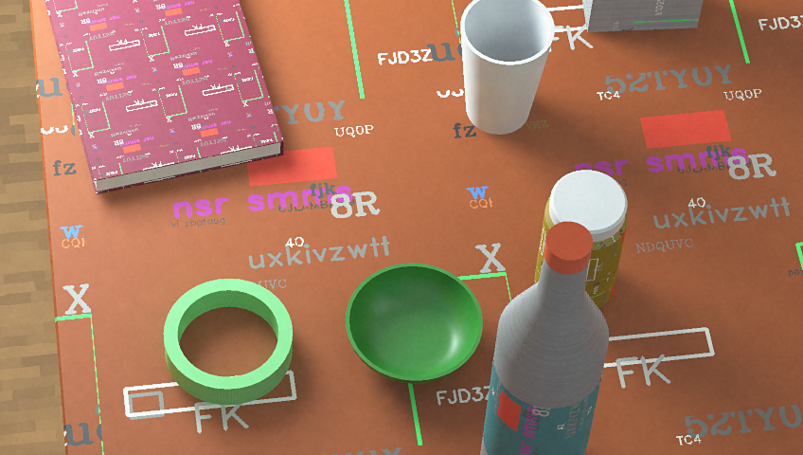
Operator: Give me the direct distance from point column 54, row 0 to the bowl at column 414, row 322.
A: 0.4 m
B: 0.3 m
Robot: A: 0.4 m
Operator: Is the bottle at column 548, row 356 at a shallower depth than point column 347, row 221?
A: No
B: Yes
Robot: B: Yes
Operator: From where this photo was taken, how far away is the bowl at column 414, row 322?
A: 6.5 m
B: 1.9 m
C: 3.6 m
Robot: B: 1.9 m
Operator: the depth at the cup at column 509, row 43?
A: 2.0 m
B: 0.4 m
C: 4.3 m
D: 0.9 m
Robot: A: 2.0 m
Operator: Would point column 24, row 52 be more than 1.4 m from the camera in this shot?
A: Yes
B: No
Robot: A: Yes
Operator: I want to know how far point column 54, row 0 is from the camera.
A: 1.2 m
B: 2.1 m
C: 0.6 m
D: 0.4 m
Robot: B: 2.1 m
